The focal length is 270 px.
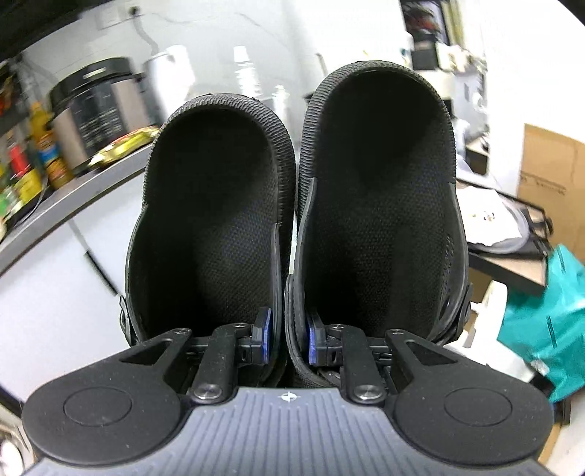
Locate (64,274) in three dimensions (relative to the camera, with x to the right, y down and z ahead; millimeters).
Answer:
(-462, 56, 411)

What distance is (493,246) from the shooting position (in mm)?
467

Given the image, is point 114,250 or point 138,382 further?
point 114,250

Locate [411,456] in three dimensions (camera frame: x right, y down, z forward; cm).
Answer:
(2.3, 4.0, 3.6)

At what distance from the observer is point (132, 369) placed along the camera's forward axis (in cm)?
6.0

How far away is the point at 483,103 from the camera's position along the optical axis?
3.962ft

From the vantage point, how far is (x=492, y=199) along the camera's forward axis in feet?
1.848

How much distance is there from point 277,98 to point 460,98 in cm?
118.5

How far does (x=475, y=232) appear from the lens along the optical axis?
499 mm

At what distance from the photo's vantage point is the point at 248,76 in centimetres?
52.3

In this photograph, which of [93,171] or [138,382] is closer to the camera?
[138,382]

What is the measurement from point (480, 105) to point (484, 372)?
1821 millimetres

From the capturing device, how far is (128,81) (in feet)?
1.649

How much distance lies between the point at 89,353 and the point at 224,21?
4.084ft

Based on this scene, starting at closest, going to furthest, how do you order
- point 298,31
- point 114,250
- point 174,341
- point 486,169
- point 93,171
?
point 174,341 → point 93,171 → point 114,250 → point 486,169 → point 298,31

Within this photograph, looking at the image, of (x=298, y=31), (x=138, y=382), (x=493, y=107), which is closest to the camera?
(x=138, y=382)

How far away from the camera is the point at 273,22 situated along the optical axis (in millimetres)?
927

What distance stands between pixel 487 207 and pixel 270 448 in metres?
0.721

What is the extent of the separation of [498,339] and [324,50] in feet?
2.734

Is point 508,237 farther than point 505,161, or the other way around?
point 505,161

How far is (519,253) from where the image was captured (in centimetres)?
44.8

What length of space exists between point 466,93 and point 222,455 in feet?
6.433

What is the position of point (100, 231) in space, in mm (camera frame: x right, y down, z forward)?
(-377, -30, 443)
